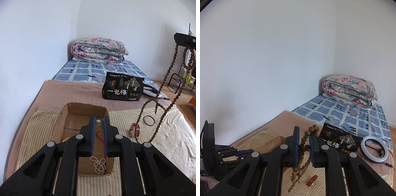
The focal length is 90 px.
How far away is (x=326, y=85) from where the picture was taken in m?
1.152

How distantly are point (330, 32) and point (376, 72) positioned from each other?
94.4cm

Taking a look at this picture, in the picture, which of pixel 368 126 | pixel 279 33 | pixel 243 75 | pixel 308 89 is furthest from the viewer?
pixel 308 89

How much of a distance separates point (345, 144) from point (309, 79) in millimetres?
753

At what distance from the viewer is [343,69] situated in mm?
1388

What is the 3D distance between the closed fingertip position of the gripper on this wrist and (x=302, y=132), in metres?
0.502

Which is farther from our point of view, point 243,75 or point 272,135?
point 272,135

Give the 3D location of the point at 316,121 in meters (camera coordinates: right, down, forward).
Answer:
(0.150, 0.186, 0.719)

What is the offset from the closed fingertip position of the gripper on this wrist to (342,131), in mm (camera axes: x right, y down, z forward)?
(219, 123, 286)

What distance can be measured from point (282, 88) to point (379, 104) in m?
1.546

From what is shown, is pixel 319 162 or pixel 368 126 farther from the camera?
pixel 368 126

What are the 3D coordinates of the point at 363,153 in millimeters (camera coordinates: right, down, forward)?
(388, 323, 368)

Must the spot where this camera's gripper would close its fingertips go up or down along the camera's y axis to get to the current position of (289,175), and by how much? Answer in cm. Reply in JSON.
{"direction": "down", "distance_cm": 30.0}

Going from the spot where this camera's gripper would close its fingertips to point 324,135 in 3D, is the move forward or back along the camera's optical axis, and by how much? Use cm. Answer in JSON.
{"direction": "forward", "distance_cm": 33.9}

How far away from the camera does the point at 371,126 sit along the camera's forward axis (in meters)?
0.640

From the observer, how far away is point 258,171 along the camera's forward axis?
4.7cm

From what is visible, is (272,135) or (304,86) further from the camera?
(304,86)

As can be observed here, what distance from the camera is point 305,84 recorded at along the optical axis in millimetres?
943

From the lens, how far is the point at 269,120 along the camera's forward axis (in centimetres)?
68.6

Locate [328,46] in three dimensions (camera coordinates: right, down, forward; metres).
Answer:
(0.423, -0.754, 1.136)

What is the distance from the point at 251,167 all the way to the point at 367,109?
50.77 inches

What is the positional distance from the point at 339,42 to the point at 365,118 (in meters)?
1.279

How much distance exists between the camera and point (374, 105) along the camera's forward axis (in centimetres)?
105.5

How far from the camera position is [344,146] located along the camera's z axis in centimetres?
39.7

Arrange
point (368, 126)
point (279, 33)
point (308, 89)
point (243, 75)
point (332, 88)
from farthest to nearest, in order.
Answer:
point (332, 88) > point (308, 89) > point (368, 126) > point (279, 33) > point (243, 75)

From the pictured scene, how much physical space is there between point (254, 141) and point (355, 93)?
1127 mm

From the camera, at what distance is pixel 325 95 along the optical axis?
3.992ft
